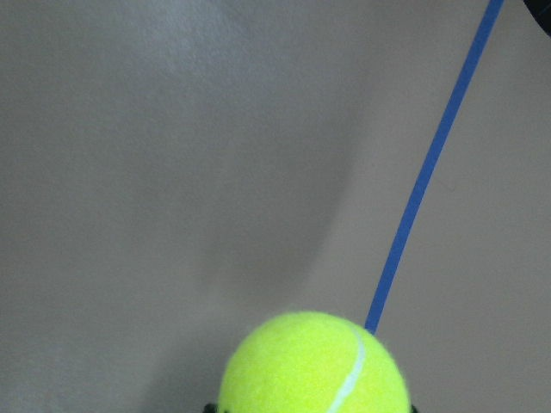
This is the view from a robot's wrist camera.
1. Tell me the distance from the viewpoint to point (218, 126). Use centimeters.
21.6 centimeters
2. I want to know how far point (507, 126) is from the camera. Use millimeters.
295 millimeters
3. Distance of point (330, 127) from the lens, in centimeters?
24.1 centimeters
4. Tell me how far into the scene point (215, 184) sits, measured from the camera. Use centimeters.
21.8 centimeters
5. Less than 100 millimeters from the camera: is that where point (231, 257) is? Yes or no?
no
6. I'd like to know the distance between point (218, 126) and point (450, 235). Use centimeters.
18.1 centimeters
